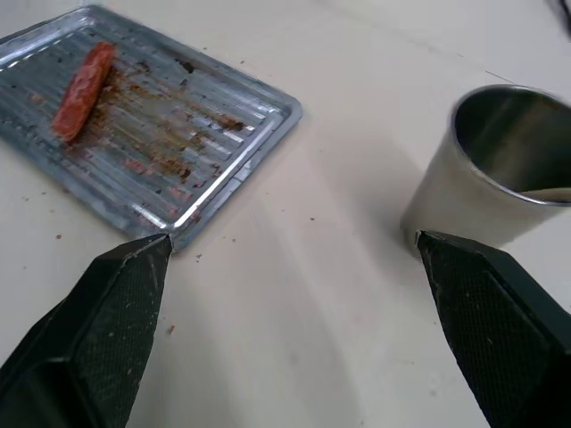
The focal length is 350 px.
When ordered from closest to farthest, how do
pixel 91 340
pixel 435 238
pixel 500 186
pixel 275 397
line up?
pixel 91 340 → pixel 435 238 → pixel 500 186 → pixel 275 397

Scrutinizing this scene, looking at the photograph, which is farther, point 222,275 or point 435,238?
point 222,275

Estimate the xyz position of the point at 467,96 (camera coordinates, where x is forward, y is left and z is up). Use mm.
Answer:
(155, -82, 51)

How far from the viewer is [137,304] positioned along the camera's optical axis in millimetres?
77

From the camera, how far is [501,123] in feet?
0.557

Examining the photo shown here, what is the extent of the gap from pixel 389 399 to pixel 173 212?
6.08 inches

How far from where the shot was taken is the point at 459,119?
15.7 centimetres

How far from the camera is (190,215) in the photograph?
0.210 meters

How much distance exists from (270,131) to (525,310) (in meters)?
0.209

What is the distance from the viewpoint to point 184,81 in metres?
0.271

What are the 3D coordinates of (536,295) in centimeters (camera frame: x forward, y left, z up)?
(6.3, -4.6, -1.5)

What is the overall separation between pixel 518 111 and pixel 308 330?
150 mm

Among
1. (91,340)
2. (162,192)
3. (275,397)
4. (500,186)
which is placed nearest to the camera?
(91,340)

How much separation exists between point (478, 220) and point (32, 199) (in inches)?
10.12

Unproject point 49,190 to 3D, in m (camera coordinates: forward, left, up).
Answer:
(0.226, 0.149, 0.015)

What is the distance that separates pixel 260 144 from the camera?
243 mm

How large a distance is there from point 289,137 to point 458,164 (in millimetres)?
129

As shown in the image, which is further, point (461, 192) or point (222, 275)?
point (222, 275)

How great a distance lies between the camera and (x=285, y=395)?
173mm

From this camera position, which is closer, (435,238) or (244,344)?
(435,238)

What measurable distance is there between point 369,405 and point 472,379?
0.114m

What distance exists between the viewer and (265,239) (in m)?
0.217

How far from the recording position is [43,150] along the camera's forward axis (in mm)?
226
